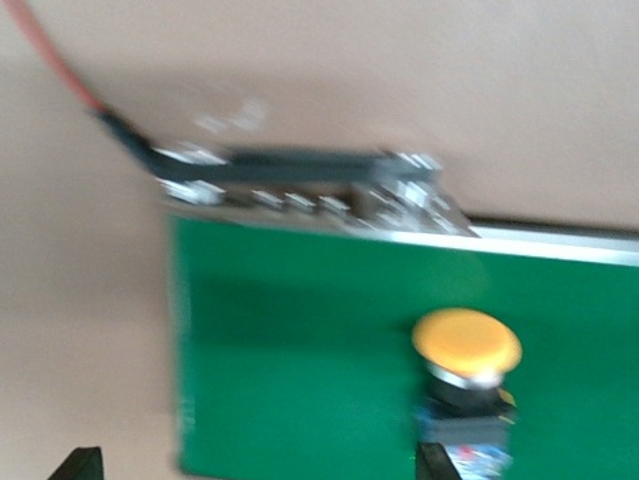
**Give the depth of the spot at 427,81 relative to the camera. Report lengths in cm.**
~26.9 centimetres

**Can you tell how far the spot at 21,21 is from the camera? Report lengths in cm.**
~26.4 centimetres

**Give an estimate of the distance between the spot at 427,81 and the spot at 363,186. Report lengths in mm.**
~70 millimetres

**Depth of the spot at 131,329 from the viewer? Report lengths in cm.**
~32.9 centimetres

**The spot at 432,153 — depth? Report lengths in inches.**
~11.1 inches

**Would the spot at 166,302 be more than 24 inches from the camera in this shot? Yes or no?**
no

